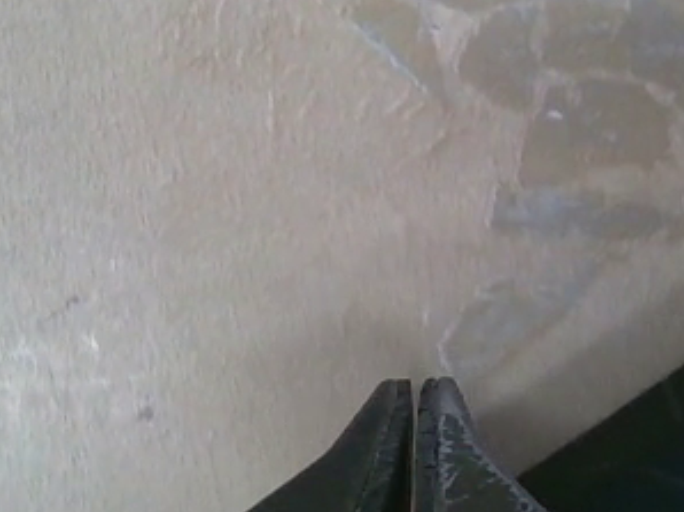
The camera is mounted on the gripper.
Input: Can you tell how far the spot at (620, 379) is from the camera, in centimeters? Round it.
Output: 16 cm
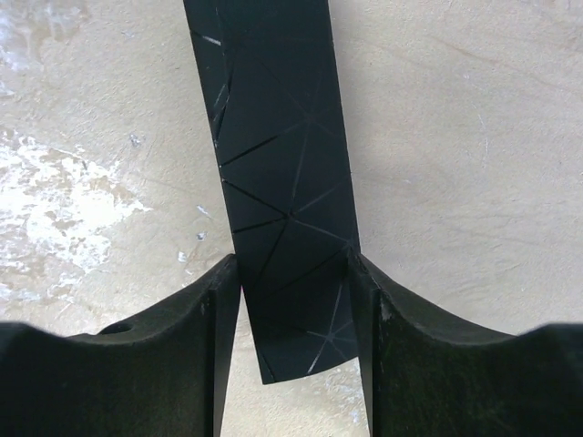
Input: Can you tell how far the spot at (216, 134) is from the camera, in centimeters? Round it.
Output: 14 cm
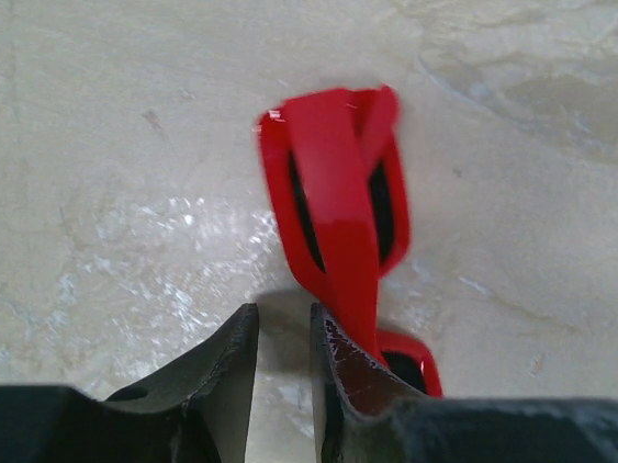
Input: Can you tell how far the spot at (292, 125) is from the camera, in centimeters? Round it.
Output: 13 cm
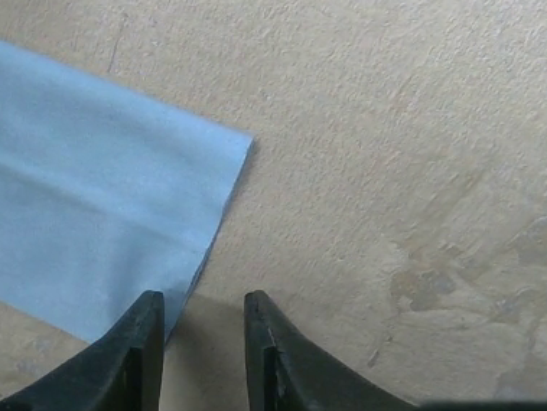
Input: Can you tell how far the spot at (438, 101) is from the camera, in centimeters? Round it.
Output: 14 cm
